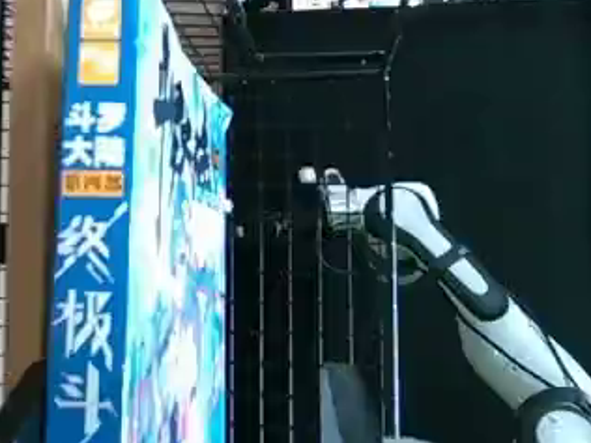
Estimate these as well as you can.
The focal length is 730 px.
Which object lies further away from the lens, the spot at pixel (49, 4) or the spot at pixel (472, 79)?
The spot at pixel (472, 79).
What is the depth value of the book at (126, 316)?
About 5.4 inches.
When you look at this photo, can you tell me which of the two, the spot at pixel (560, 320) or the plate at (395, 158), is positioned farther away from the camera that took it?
No plate in view.
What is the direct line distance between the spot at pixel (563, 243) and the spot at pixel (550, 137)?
About 8.1 inches.
